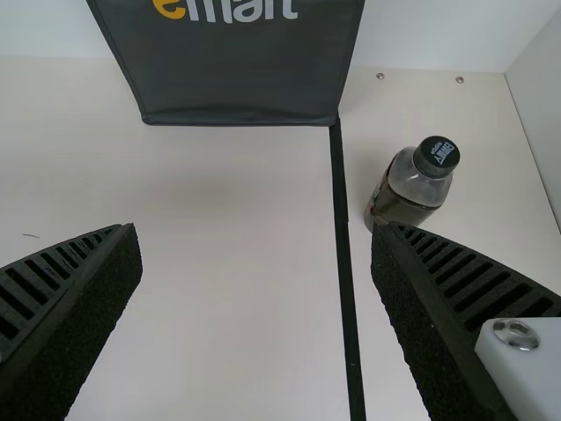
<question>Give me the direct distance from the bottle near (412, 185) to point (339, 17).
a) 16.2 inches
b) 7.8 inches</question>
<answer>b</answer>
<question>Estimate the camera's range to the bottle near (412, 185).
a) 13.7 inches
b) 37.4 inches
c) 22.7 inches</question>
<answer>a</answer>
<question>What's the z-distance of point (339, 17) from the camera?
a) 14.6 inches
b) 6.9 inches</question>
<answer>a</answer>
<question>Can you measure point (130, 239) to point (269, 231)?
a) 26.8 inches
b) 7.1 inches
c) 13.8 inches</question>
<answer>c</answer>
<question>Range to point (359, 146)?
a) 12.2 inches
b) 20.6 inches</question>
<answer>b</answer>
<question>Could you estimate how far point (269, 231) is from the camera?
a) 8.8 inches
b) 18.1 inches</question>
<answer>b</answer>
<question>Find the depth of point (354, 84).
a) 37.6 inches
b) 22.7 inches</question>
<answer>b</answer>
